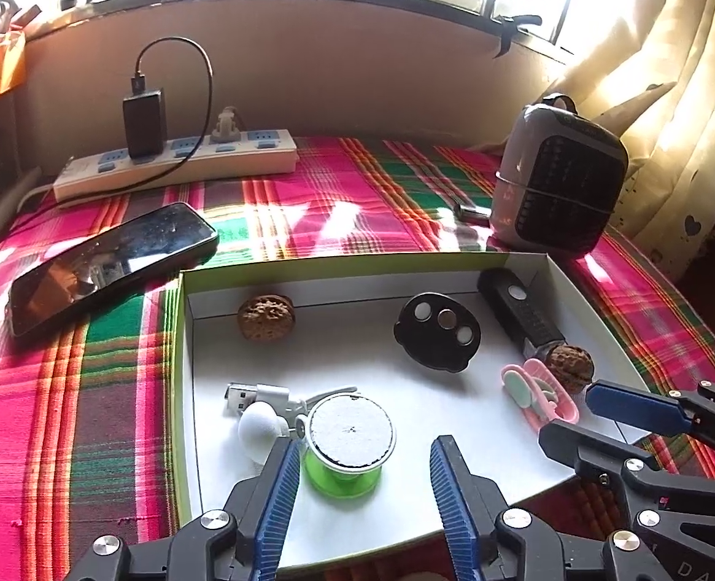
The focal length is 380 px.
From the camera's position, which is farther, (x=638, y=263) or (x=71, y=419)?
(x=638, y=263)

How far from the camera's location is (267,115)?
471 millimetres

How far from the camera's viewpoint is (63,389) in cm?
15.5

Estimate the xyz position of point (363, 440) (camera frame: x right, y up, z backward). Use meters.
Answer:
(0.002, -0.054, -0.129)

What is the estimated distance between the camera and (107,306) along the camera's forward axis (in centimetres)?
20.2

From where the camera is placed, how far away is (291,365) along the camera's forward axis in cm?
18.9

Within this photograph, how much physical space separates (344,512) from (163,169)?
334mm

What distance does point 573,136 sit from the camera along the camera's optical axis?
249mm

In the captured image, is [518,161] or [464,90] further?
[464,90]

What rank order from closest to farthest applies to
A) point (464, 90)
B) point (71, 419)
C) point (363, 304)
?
point (71, 419), point (363, 304), point (464, 90)

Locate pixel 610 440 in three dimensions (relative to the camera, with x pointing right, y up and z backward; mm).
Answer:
(99, -54, -114)

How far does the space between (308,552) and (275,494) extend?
0.061m

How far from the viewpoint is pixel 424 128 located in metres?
0.534

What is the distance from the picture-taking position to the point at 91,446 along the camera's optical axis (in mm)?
137

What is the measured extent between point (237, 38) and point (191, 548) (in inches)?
20.57

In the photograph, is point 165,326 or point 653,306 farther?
point 653,306

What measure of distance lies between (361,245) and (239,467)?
18.3cm

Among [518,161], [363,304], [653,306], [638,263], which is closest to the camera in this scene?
[363,304]

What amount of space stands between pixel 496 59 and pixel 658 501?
594mm

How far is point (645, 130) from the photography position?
475 millimetres

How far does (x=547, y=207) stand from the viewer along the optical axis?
0.285m

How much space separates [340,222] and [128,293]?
170mm

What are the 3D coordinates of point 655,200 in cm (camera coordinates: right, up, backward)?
(60.1, 21.4, -58.6)
